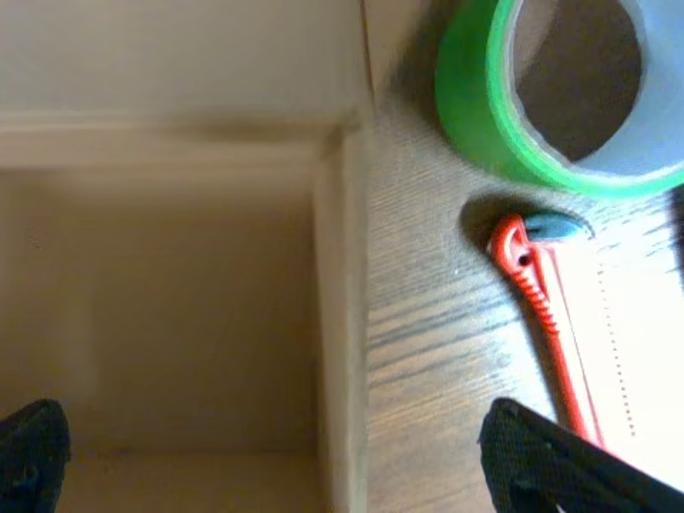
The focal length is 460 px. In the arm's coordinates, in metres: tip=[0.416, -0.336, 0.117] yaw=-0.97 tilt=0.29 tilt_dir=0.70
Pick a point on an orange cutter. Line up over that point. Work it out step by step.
Orange cutter: at (530, 240)
Where the gripper would land: (286, 291)
Gap right in the picture ≈ 0.099 m
Gap up in the picture ≈ 0.026 m
Picture right, in the arm's axes = (cos(yaw), sin(yaw)) = (cos(-0.97), sin(-0.97)) = (0.565, -0.825)
Picture up, in the arm's axes = (-sin(yaw), cos(yaw)) = (0.825, 0.565)
Move = gap right · picture right + gap up · picture up = 0.099 · (0.565, -0.825) + 0.026 · (0.825, 0.565) = (0.077, -0.067) m
Goal = tip + move = (0.416, -0.336) + (0.077, -0.067) = (0.493, -0.403) m
Length of the move = √(0.077² + (-0.067)²) = 0.102 m
Lined up before moving (within 0.02 m)? 0.102 ≥ 0.02, so no
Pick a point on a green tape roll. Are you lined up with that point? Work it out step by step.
Green tape roll: at (673, 140)
Where the gripper would land: (286, 291)
Gap right in the picture ≈ 0.130 m
Gap up in the picture ≈ 0.064 m
Picture right, in the arm's axes = (cos(yaw), sin(yaw)) = (cos(-0.97), sin(-0.97)) = (0.565, -0.825)
Picture up, in the arm's axes = (-sin(yaw), cos(yaw)) = (0.825, 0.565)
Move = gap right · picture right + gap up · picture up = 0.130 · (0.565, -0.825) + 0.064 · (0.825, 0.565) = (0.126, -0.071) m
Goal = tip + move = (0.416, -0.336) + (0.126, -0.071) = (0.542, -0.407) m
Length of the move = √(0.126² + (-0.071)²) = 0.145 m
Lined up (within 0.02 m)? 0.145 ≥ 0.02, so no
